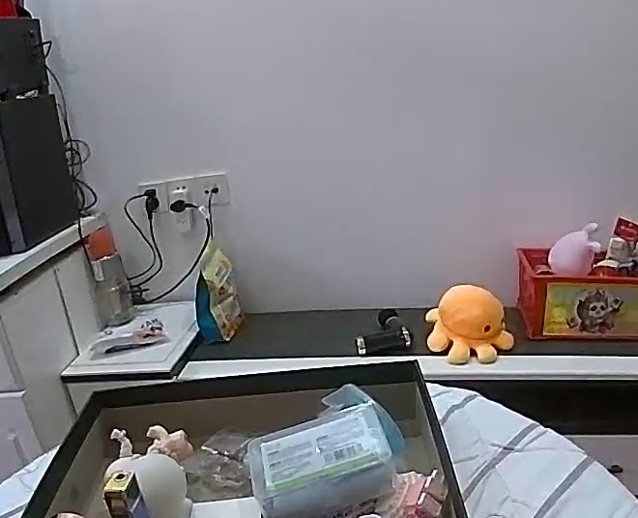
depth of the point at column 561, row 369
1.16 m
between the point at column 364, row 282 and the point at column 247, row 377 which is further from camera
The point at column 364, row 282
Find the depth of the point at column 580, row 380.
1.14 m
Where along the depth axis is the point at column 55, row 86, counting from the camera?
1.50 m
